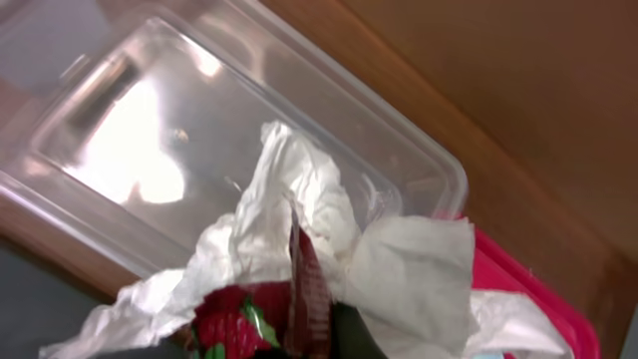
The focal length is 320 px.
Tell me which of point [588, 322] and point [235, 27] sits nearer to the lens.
point [235, 27]

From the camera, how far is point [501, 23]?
11.2 inches

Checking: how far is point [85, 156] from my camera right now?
10.7 inches

